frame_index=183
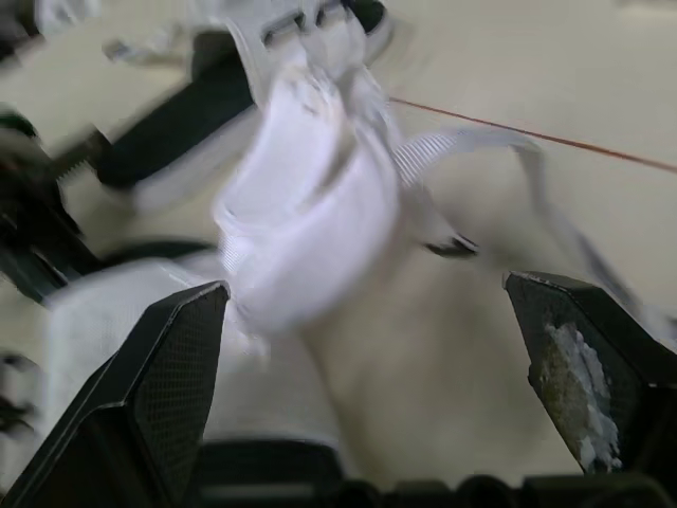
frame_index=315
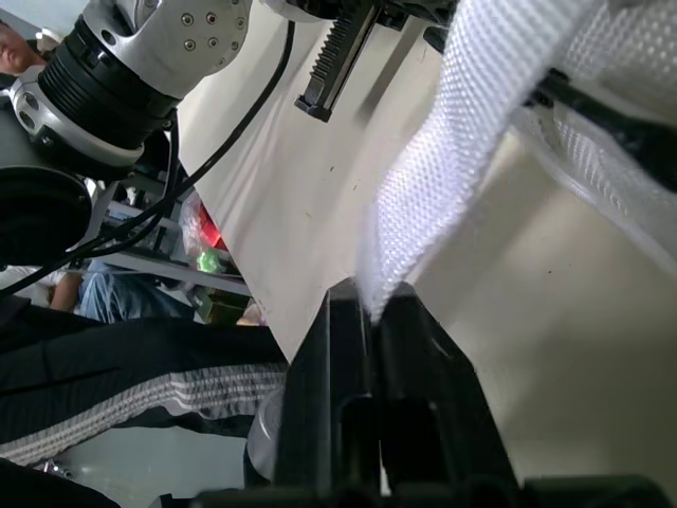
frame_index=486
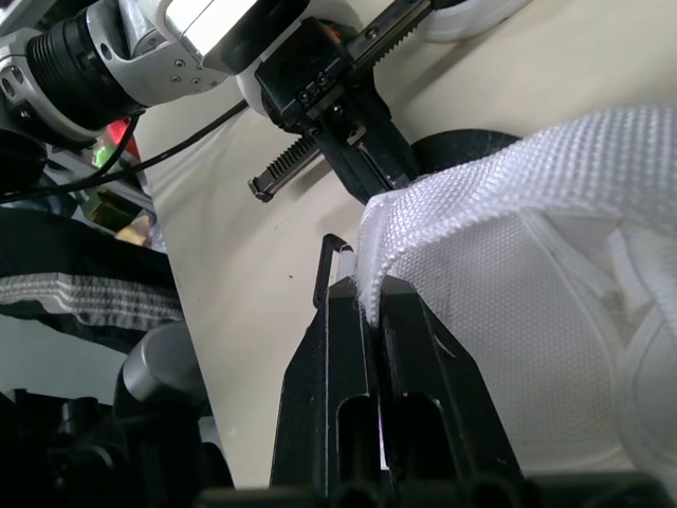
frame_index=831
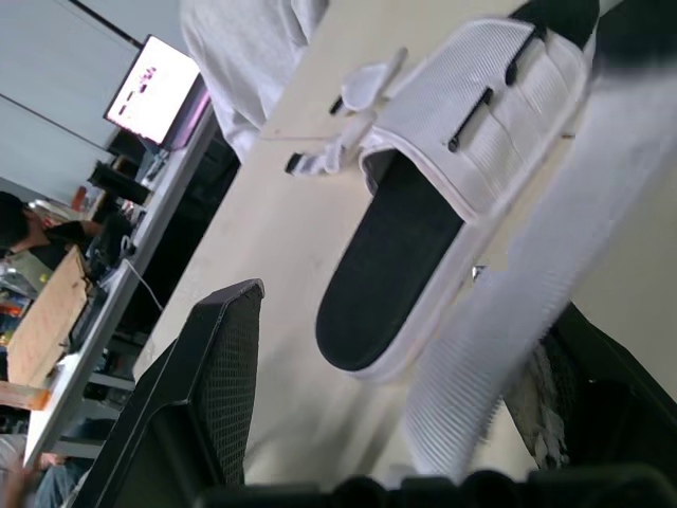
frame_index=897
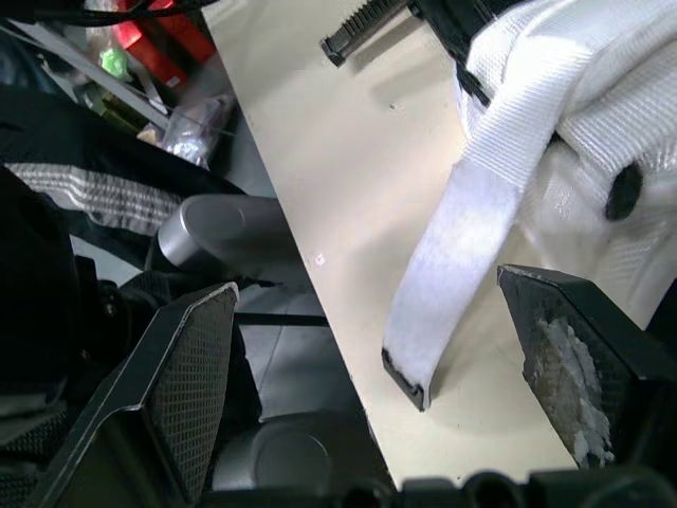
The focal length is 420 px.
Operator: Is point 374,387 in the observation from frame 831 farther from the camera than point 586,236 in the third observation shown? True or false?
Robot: True.
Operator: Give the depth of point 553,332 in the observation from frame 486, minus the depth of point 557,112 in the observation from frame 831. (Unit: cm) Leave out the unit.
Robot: -8.3
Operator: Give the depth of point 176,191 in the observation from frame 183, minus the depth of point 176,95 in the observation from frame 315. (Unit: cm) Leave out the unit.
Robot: 5.3
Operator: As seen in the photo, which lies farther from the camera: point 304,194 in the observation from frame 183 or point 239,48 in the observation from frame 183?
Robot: point 239,48 in the observation from frame 183
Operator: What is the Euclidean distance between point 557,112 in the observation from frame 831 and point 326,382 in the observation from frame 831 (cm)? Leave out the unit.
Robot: 21.1
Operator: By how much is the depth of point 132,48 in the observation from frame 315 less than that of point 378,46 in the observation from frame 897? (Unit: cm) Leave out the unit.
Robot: 4.3
